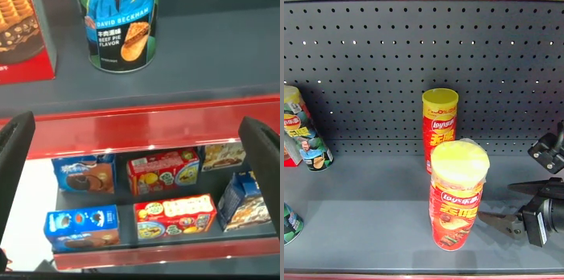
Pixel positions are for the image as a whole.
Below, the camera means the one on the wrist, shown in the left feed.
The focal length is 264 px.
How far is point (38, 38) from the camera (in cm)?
20.9
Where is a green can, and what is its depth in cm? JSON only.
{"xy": [117, 31], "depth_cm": 21.1}
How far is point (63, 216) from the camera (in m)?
0.492
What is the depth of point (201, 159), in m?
0.609
